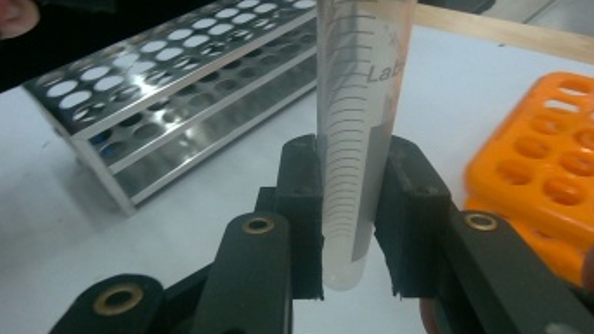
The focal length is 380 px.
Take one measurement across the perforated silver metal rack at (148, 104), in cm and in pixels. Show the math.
Actual size: about 11.1 cm
Edge pixels: (160, 26), (237, 137)
Size in pixels = sqrt((237 - 160)^2 + (137 - 26)^2) = 135 px
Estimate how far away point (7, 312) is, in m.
0.21
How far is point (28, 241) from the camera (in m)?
0.25
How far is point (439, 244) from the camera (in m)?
0.08
